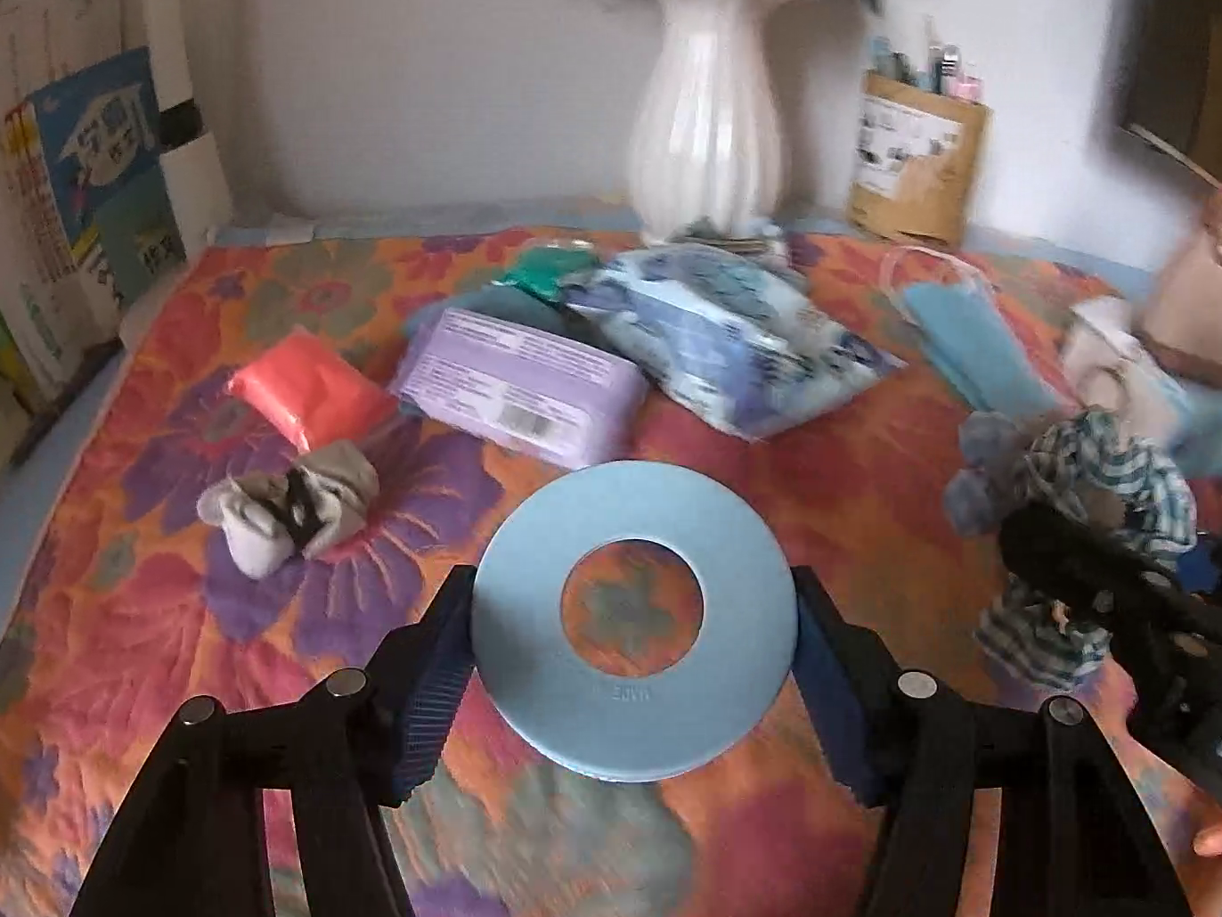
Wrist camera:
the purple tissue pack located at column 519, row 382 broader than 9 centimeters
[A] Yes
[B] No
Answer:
[B] No
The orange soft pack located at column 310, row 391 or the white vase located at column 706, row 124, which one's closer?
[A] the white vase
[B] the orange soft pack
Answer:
[B] the orange soft pack
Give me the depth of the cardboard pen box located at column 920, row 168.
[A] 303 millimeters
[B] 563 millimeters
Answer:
[A] 303 millimeters
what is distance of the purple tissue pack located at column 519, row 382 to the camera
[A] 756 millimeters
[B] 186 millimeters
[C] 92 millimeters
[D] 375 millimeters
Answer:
[B] 186 millimeters
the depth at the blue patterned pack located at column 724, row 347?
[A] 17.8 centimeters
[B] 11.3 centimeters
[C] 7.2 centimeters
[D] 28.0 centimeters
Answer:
[A] 17.8 centimeters
